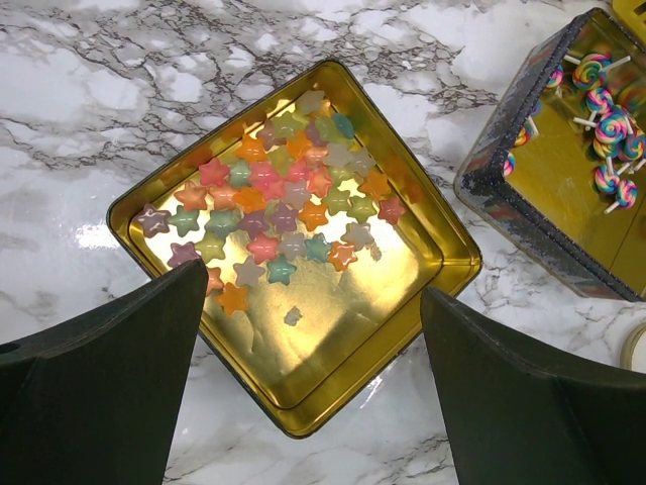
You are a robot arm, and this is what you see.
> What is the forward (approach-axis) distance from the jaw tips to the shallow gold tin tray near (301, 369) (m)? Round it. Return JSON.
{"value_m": 0.03}
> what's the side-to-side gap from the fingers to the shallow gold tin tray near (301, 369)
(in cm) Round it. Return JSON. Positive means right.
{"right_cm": -1}
